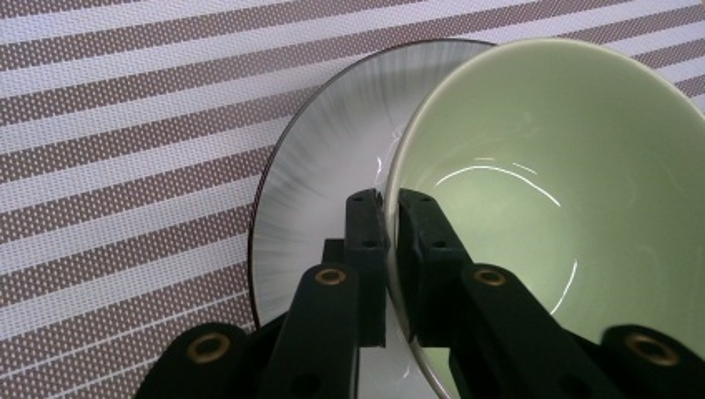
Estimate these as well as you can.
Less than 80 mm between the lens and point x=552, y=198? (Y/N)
N
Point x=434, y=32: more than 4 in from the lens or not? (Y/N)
Y
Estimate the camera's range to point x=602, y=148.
I'd estimate 13.5 cm.
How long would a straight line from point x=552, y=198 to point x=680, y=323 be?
About 7.3 cm apart.
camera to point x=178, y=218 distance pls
Looks like 14.8 cm.
